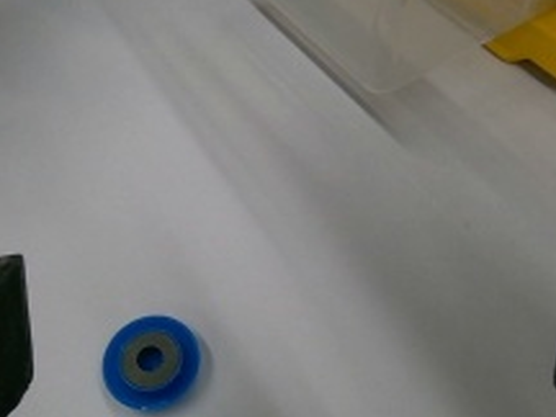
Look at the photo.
(1) Determine whether the point at (145, 377) is positioned at a distance of less than 7.2cm from the camera. Write 1 for yes and 0 for no.
Solution: 0
(2) How far is it from the point at (510, 166) over to the point at (549, 6), in centimetres?
Solution: 6.4
(3) I'd like to know which is nearer the camera: the point at (510, 166) or the point at (389, 397).
Solution: point at (389, 397)
